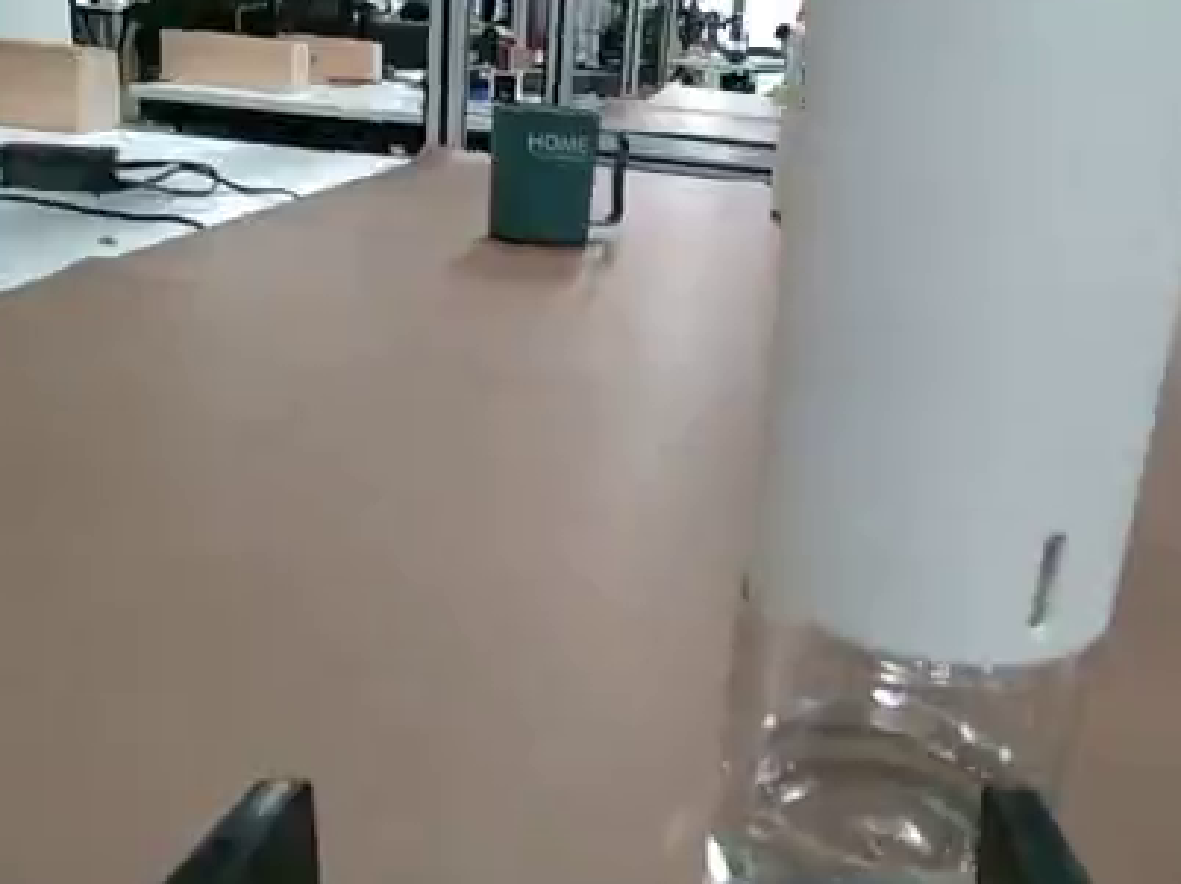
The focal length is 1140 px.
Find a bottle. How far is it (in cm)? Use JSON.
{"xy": [1020, 39], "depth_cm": 14.7}
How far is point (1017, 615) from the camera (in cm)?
17.5
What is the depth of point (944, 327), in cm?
16.2
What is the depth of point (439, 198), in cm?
104.6
